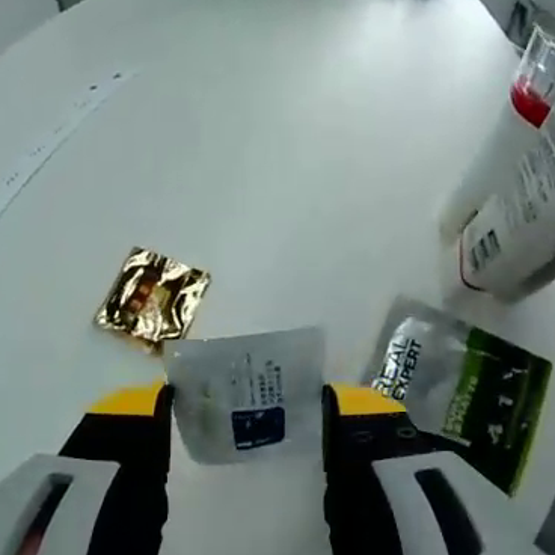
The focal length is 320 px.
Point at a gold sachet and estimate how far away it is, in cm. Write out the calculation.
Position in the image: (154, 294)
Edge pixels: (136, 338), (169, 258)
Size in pixels = √((169 − 136)² + (338 − 258)²) = 87 px
Physical size ≈ 5.8 cm
Depth = focal length × physical size ÷ size in pixels = 320 × 5.8 ÷ 87 = 21.3 cm
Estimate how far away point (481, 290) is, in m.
0.148
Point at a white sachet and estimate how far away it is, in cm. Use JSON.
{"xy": [245, 392], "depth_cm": 11.2}
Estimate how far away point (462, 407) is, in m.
0.140
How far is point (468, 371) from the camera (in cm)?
15.1
